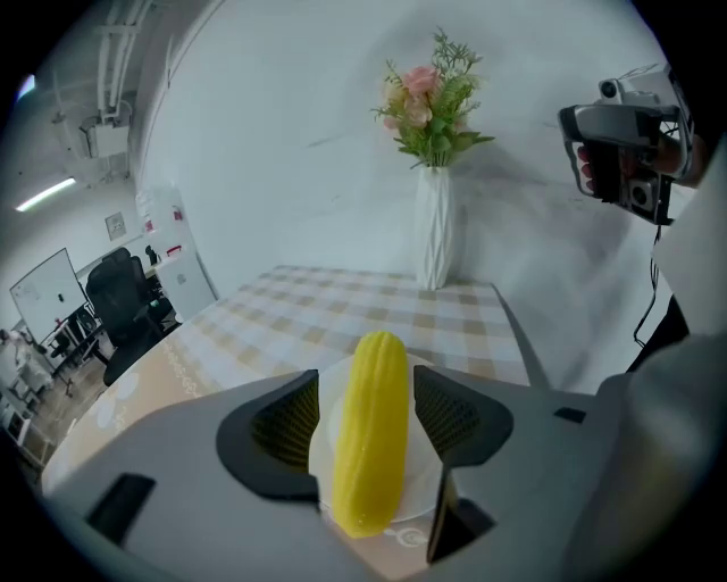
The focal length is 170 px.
* **depth to the white vase at pixel (434, 239):** 261 millimetres
* **depth to the surface at (276, 168):** 382 millimetres
* **depth to the surface at (411, 244):** 342 millimetres
* **depth to the surface at (434, 154):** 190 millimetres
* **depth to the surface at (283, 190):** 405 millimetres
* **depth to the surface at (343, 141):** 292 millimetres
* **the surface at (240, 291) observed depth:** 394 millimetres
* **the surface at (415, 196) camera distance:** 294 millimetres
